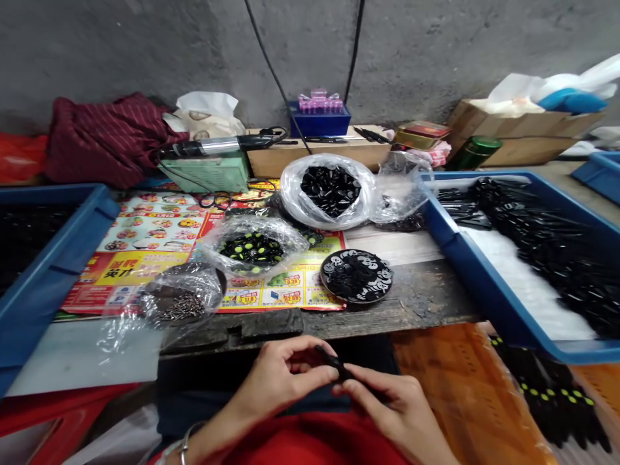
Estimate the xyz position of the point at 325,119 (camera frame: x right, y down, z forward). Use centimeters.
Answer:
(3.5, -32.8, 44.0)

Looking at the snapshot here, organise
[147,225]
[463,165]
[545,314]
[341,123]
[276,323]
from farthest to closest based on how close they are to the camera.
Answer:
[463,165] > [341,123] > [147,225] > [545,314] > [276,323]

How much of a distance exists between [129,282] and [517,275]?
2.185 feet

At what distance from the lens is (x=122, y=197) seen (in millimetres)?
454

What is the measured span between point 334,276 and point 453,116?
62.8 centimetres

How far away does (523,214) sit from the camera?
1.265 feet

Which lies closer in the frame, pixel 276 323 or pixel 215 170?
pixel 276 323

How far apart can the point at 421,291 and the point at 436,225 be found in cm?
16.8

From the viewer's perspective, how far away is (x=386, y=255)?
39.1cm

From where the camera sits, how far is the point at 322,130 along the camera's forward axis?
0.458 meters

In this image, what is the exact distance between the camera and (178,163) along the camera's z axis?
1.320 feet

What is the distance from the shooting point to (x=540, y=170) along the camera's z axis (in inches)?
22.67

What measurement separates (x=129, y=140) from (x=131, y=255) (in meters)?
0.270

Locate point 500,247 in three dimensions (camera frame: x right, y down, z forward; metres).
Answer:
(0.377, 0.039, 0.398)

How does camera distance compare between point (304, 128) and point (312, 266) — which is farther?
point (304, 128)

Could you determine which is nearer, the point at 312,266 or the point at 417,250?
the point at 312,266

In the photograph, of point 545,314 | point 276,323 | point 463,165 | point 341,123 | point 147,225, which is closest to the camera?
point 276,323

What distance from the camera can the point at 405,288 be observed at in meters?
0.343

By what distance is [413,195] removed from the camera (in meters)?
0.401

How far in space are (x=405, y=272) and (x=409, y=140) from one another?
0.441 meters

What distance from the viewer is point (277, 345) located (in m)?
0.232

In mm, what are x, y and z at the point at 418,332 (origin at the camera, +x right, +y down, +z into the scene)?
(326, 395, 610)

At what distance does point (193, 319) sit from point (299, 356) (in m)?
0.160
